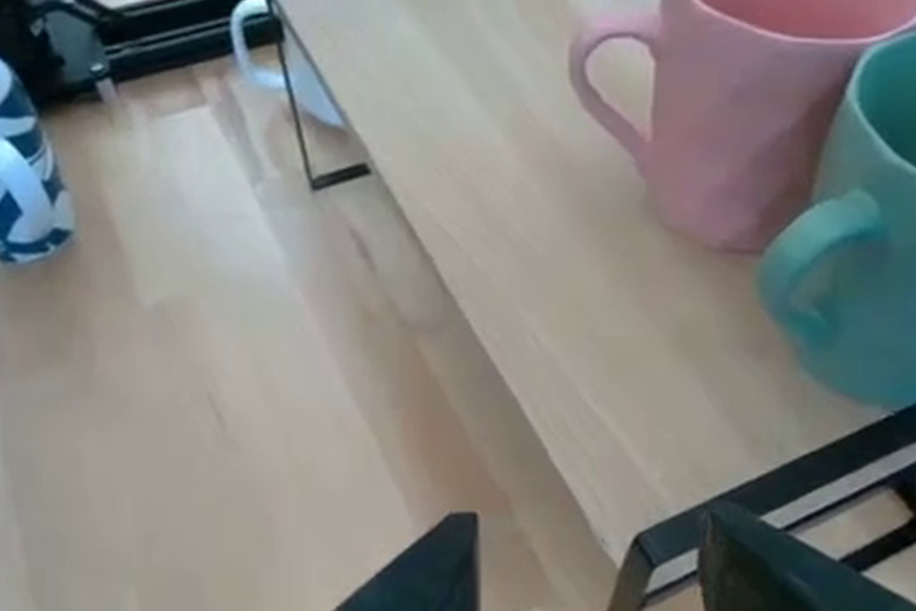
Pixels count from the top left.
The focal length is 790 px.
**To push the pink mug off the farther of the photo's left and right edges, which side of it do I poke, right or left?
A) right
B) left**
A

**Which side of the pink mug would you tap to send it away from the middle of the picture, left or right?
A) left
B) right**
A

